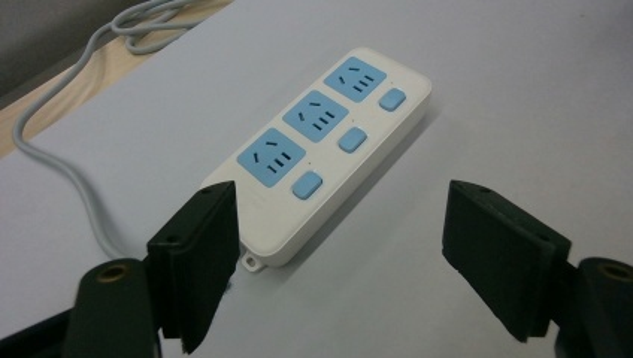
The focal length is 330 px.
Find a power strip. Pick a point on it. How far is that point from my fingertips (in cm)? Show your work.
Where the fingertips would meet: pixel (344, 200), depth ≈ 11.4 cm
Power strip: pixel (308, 158), depth ≈ 20.7 cm
Forward = object depth - fingertip depth = 20.7 - 11.4 = 9.3 cm
Right of the fingertips ≈ -1.5 cm
Down from the fingertips ≈ -2.0 cm
Straight-line distance = √(forward² + right² + down²) = √(9.3² + (-1.5)² + (-2.0)²) = 9.6 cm
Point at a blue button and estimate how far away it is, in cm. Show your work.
Position in the image: (308, 182)
Edge pixels: (295, 195), (317, 174)
Apparent size = √((317 - 295)² + (195 - 174)²) = 30 px
Actual size ≈ 1.8 cm
Depth = focal length × actual size / apparent size = 330 × 1.8 / 30 = 19.8 cm
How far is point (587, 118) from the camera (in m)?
0.234
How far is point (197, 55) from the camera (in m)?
0.315
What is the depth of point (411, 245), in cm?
20.3
